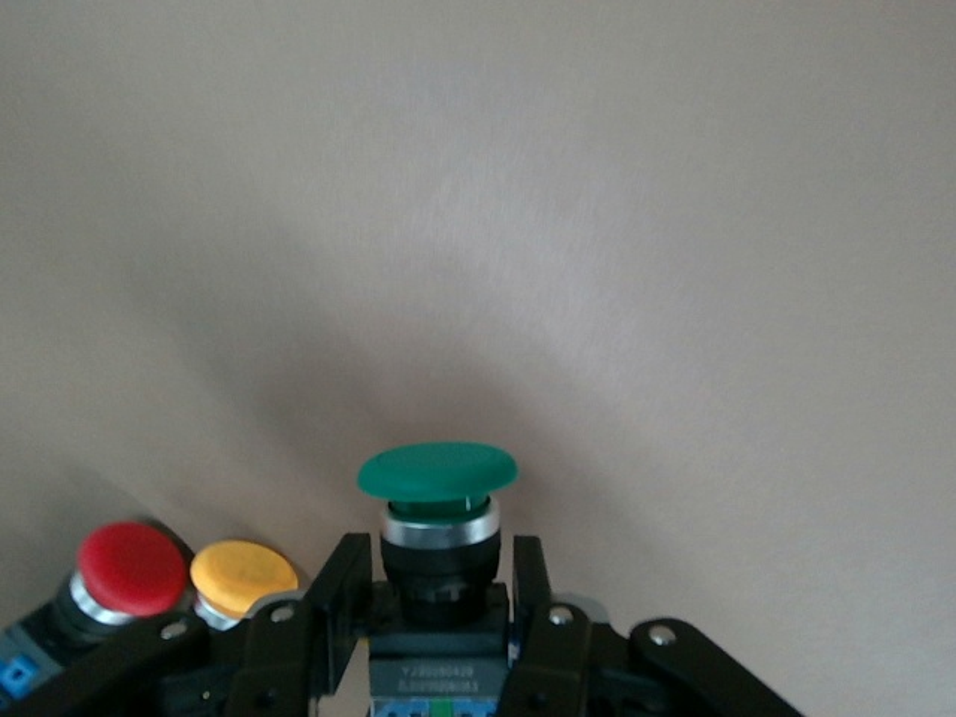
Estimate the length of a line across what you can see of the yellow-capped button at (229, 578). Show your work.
Actual size ≈ 3.4 cm
Endpoints: (199, 595), (280, 552)
Apparent size = √((280 - 199)² + (595 - 552)²) = 92 px
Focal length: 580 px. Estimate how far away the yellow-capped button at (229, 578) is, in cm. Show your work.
Depth = focal length × actual size / apparent size = 580 × 3.4 / 92 = 21.4 cm
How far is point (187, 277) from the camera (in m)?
0.226
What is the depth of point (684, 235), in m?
0.223
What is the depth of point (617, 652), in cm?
11.1
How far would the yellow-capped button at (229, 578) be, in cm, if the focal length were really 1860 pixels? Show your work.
Depth = focal length × actual size / apparent size = 1860 × 3.4 / 92 = 68.7 cm
